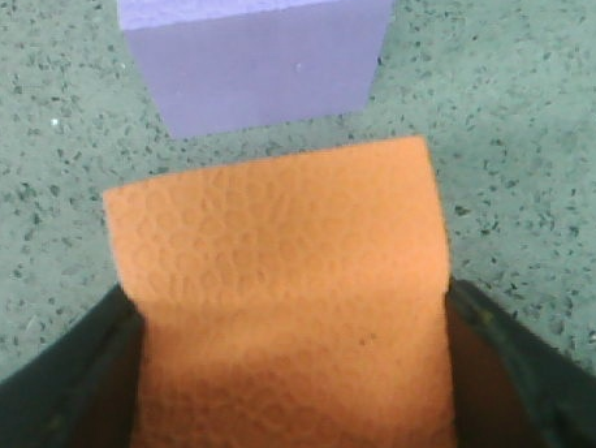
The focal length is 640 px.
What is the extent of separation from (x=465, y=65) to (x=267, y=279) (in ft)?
0.382

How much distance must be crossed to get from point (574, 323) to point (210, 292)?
0.110 meters

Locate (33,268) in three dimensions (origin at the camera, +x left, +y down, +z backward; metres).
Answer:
(0.074, 0.012, -0.179)

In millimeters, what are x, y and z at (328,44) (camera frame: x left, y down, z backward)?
(-7, -43, -151)

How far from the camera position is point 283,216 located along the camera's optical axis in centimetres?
11.9

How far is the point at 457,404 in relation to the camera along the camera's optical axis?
110 millimetres

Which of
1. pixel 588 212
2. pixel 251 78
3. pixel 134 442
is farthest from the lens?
pixel 588 212

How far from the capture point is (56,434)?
0.244 feet

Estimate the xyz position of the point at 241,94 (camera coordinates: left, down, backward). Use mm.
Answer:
(15, -35, -168)

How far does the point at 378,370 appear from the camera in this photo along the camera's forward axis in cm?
11.1

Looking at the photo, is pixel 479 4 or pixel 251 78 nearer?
pixel 251 78

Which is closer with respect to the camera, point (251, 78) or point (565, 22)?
point (251, 78)

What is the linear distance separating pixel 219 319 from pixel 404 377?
3.3cm

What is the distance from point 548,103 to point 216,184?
0.393ft

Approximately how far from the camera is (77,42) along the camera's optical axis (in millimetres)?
199

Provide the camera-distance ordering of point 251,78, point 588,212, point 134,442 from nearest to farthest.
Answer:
point 134,442 → point 251,78 → point 588,212

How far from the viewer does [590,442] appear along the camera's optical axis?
7.2 cm

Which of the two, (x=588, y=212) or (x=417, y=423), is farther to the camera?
(x=588, y=212)

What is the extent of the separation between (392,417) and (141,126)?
0.392ft

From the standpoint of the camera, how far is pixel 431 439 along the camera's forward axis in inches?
4.35

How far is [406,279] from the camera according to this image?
115 millimetres

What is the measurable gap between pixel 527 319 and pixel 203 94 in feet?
0.345

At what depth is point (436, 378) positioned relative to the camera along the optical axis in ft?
0.366
